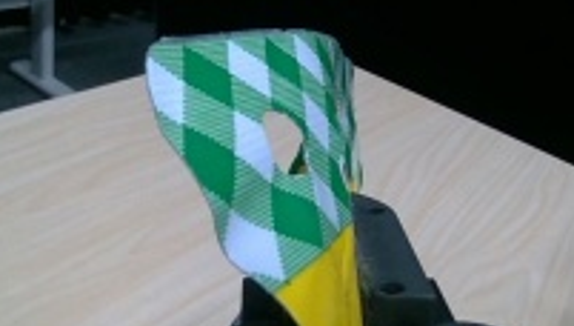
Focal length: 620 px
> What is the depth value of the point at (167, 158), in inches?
17.8 inches.
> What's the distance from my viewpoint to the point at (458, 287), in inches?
15.6 inches.
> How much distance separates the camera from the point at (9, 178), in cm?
39.4 centimeters.
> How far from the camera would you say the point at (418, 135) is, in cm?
57.8 centimeters.
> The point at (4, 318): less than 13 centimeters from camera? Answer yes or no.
No.
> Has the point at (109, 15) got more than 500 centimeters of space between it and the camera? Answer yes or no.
No.
